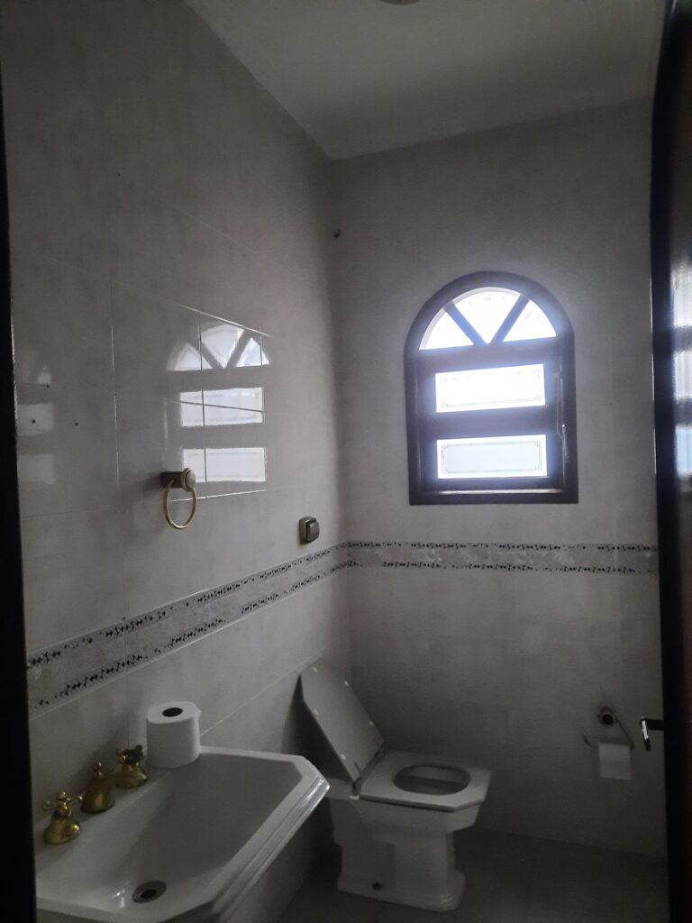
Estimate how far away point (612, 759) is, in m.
2.355
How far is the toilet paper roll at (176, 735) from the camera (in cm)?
150.8
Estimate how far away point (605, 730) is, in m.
2.363
